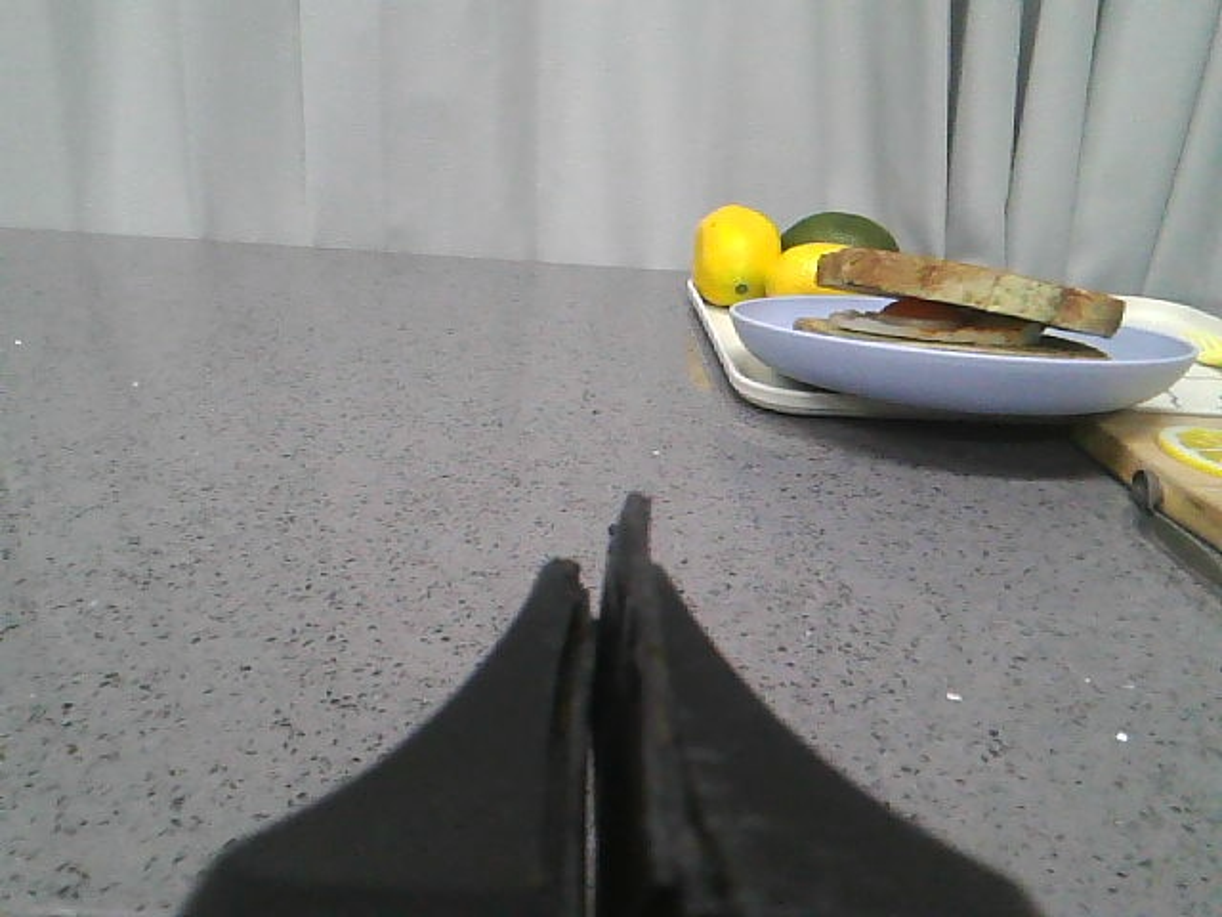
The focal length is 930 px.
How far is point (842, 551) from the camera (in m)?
0.34
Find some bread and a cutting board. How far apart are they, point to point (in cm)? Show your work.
Bread: pixel (875, 272), depth ≈ 43.3 cm
Cutting board: pixel (1121, 440), depth ≈ 41.5 cm
Difference across the image ≈ 12.8 cm
Depth difference = 43.3 − 41.5 = 1.8 cm
Distance = √(difference across the image² + depth difference²) = √(12.8² + 1.8²) = 12.9 cm
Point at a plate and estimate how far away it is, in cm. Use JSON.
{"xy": [919, 377], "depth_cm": 39.4}
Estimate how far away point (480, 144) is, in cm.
73.8
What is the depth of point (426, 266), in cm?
72.9
